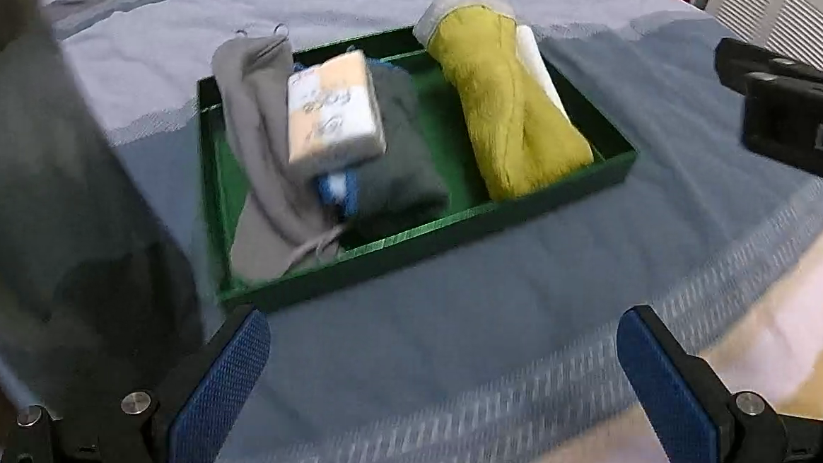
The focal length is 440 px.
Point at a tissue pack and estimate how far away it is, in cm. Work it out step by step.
Location: (334, 119)
Endpoints: (287, 125), (378, 104)
Apparent size = √((378 − 287)² + (125 − 104)²) = 93 px
Physical size ≈ 5.5 cm
Distance from the camera = focal length × physical size / apparent size = 440 × 5.5 / 93 = 26.0 cm
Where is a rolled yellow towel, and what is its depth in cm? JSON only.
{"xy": [511, 109], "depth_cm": 29.1}
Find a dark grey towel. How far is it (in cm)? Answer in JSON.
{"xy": [398, 144], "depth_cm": 25.3}
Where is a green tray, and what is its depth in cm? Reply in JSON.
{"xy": [536, 208], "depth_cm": 27.6}
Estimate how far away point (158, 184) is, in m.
0.281
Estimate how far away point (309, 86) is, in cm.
25.4
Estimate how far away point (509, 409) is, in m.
0.204
